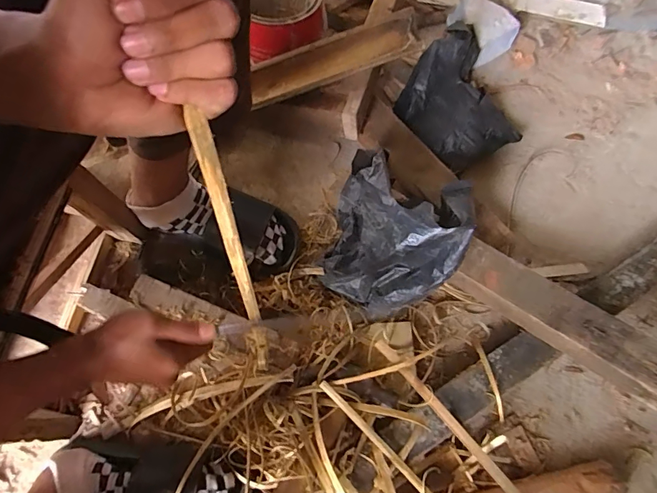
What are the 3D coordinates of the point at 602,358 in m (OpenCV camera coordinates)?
(0.349, 0.142, 0.540)

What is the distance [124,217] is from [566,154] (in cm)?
74.8

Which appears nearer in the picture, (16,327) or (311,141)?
(16,327)

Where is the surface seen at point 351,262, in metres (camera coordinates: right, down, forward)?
(0.033, 0.022, 0.594)

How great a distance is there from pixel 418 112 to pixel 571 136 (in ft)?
0.953

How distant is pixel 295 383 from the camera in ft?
1.849

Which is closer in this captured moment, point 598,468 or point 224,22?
point 224,22

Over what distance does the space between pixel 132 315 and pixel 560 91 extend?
83.3 cm

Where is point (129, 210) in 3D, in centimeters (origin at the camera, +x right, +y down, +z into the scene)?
(-29.0, -5.2, 62.8)

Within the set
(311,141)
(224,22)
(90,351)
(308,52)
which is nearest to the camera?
(224,22)

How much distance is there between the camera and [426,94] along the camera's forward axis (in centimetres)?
74.5

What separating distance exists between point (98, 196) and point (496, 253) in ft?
1.826

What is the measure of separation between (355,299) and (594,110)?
0.601m

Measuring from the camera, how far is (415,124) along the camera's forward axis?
2.489 ft

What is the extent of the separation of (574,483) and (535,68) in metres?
0.716

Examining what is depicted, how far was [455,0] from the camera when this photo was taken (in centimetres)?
87.6

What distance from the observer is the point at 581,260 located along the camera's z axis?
0.701m

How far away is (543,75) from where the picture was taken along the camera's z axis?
83.1 cm

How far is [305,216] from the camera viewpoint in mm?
715

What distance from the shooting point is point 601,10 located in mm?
865

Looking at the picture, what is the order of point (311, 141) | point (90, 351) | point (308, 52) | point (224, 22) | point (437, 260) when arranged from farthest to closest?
point (311, 141) > point (308, 52) > point (437, 260) > point (90, 351) > point (224, 22)

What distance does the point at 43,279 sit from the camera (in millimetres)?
583

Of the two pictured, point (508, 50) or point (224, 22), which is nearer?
point (224, 22)
